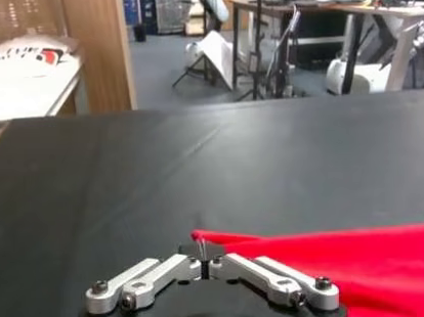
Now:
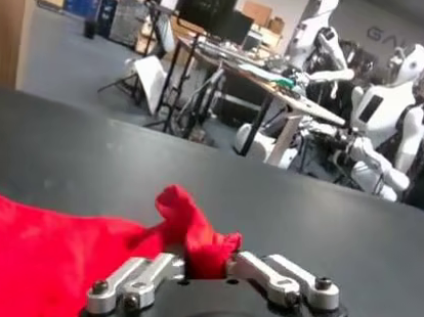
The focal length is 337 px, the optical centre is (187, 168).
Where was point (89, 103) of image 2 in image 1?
[171, 101]
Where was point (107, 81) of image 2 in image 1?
[177, 74]
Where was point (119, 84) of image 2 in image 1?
[189, 72]
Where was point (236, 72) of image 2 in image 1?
[314, 8]
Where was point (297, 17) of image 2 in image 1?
out of view
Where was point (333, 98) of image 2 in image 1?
out of view
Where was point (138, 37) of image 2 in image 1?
[186, 20]
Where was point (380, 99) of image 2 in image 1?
out of view
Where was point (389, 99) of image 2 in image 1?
out of view
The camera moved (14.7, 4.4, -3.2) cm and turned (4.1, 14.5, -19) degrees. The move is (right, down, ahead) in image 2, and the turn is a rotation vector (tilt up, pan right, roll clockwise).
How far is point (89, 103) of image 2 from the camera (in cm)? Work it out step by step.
In image 1: (171, 101)
Lens distortion: small
Without the rotation = (171, 101) rotated by (-4.1, -14.5, 19) degrees = (105, 108)
Shift in x = 105 − 89 = 16 px
Pixels from centre = 105 − 187 = -82 px
Depth = (focal length × move right − pixels from centre × move ahead) ÷ shift = (337 × 14.7 − (-82) × (-3.2)) ÷ 16 = (4953.9 − 262.4) ÷ 16 = 4691.5 ÷ 16 = 293.2 cm
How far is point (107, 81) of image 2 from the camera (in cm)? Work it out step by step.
In image 1: (177, 74)
Lens distortion: small
Without the rotation = (177, 74) rotated by (-4.1, -14.5, 19) degrees = (120, 85)
Shift in x = 120 − 107 = 13 px
Pixels from centre = 120 − 187 = -67 px
Depth = (focal length × move right − pixels from centre × move ahead) ÷ shift = (337 × 14.7 − (-67) × (-3.2)) ÷ 13 = (4953.9 − 214.4) ÷ 13 = 4739.5 ÷ 13 = 364.6 cm
